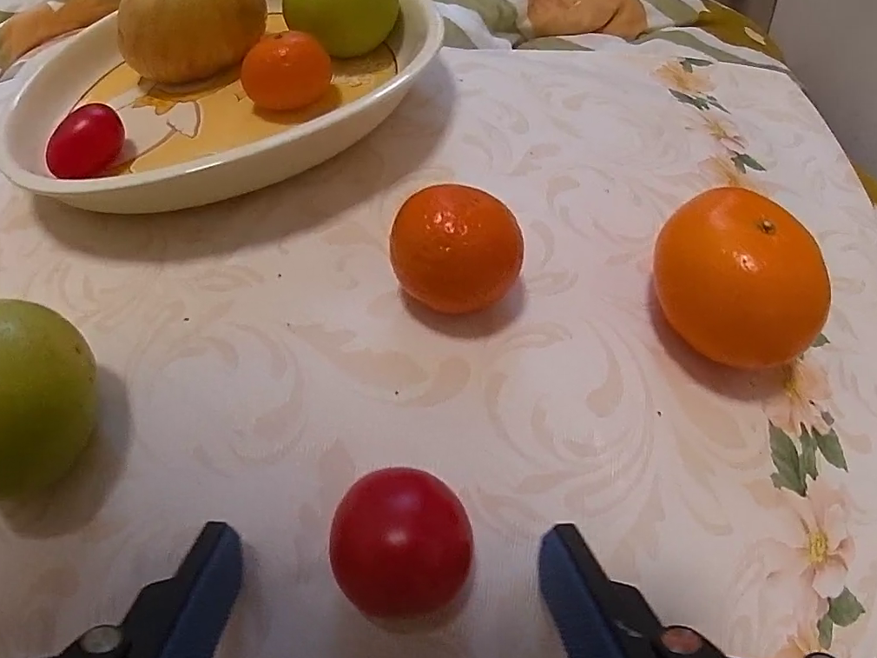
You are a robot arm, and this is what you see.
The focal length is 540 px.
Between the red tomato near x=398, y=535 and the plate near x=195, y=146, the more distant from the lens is the plate.
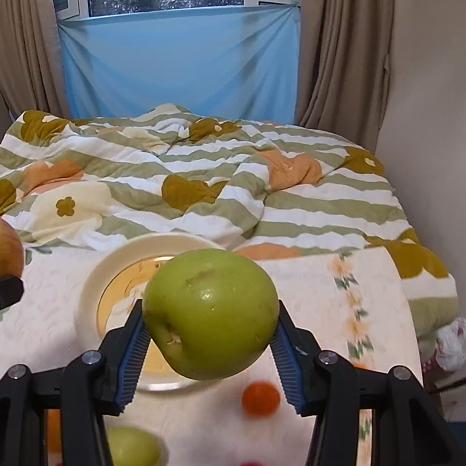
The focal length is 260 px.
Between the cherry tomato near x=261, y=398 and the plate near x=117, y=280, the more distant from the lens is the plate.
